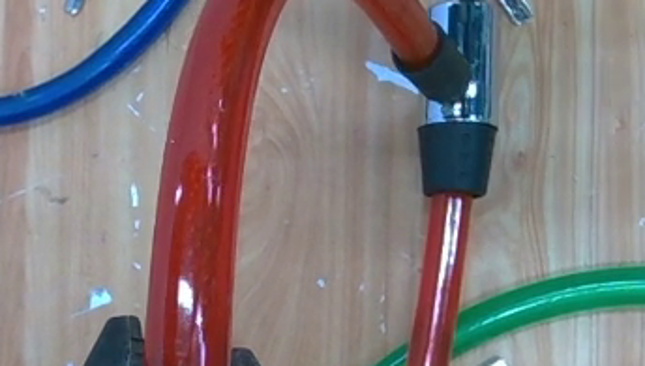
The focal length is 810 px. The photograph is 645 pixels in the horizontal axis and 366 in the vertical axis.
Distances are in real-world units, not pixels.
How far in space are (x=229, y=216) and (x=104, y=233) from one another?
19.5 centimetres

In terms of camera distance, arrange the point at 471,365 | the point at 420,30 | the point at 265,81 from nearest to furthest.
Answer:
1. the point at 420,30
2. the point at 471,365
3. the point at 265,81

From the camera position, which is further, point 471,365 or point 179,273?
point 471,365

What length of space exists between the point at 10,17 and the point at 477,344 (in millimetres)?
222

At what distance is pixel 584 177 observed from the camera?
10.75 inches

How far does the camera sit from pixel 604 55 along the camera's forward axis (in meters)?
0.278

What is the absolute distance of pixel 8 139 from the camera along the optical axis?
316mm

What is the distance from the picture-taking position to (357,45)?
0.294 metres

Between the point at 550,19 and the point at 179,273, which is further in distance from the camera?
the point at 550,19

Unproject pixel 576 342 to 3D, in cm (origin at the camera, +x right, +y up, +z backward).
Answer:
(7.9, -5.1, -26.5)

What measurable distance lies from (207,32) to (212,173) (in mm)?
27

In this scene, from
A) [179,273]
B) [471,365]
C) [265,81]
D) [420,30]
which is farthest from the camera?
[265,81]

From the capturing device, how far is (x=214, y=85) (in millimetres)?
129

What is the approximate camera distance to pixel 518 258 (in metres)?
0.272

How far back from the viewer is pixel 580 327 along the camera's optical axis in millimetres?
265

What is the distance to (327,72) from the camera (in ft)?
0.968

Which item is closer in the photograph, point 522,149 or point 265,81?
point 522,149

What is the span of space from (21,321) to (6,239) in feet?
0.111

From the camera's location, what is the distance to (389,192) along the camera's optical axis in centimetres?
28.4

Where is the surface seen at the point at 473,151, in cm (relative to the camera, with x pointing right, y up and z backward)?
(4.5, 0.9, -25.9)

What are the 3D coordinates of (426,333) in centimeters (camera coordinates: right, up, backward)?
(3.2, -4.7, -25.8)

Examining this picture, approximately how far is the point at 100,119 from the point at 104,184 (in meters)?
0.026

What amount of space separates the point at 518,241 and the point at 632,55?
6.8 cm
